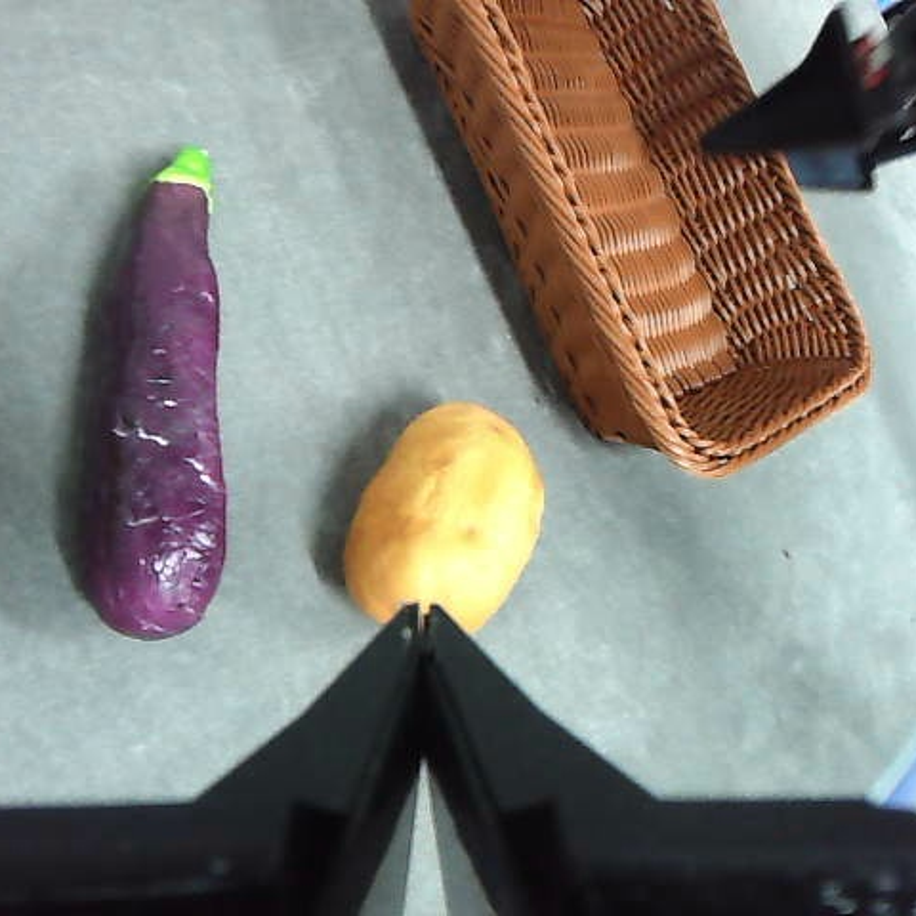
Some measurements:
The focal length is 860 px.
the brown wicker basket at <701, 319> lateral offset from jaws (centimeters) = right 14.9
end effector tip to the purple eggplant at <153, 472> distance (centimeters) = 12.3
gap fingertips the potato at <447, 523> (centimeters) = 13.7
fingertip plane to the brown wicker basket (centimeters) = 34.3
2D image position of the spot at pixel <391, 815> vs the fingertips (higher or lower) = lower
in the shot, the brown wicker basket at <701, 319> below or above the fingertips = above
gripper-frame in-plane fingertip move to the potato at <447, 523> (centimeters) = right 0.8, down 4.1
